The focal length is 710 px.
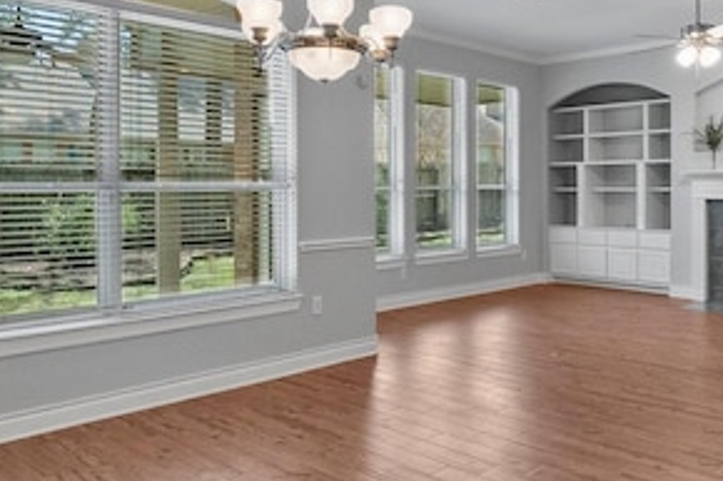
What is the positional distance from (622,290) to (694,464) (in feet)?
18.6

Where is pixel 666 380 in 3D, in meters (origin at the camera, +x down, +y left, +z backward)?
(0.94, -2.07, -4.70)

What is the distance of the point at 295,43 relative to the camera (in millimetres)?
2850

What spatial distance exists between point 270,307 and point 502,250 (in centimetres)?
475

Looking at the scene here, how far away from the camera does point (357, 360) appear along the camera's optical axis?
541cm

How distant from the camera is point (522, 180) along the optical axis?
361 inches

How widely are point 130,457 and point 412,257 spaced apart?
4762 mm

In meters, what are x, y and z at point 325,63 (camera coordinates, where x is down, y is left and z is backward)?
(-0.71, 0.13, -2.82)

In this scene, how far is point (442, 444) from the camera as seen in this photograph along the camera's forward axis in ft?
12.0

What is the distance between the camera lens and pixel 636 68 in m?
8.20

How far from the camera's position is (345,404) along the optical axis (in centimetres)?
436

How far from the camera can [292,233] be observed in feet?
16.5

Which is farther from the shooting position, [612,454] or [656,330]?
[656,330]

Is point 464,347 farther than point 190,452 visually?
Yes

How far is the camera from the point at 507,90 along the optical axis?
29.8 ft

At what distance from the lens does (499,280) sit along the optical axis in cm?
898

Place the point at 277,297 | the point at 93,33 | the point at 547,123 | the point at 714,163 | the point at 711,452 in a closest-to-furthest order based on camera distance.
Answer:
the point at 711,452, the point at 93,33, the point at 277,297, the point at 714,163, the point at 547,123

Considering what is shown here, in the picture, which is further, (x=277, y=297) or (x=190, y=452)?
(x=277, y=297)

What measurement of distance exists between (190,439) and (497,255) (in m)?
5.77

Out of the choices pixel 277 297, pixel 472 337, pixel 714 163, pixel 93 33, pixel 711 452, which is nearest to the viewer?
pixel 711 452

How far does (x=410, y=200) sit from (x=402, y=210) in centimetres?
15

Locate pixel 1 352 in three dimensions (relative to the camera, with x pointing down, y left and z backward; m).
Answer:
(0.54, 1.78, -3.88)

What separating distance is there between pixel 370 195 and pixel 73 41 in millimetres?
2262
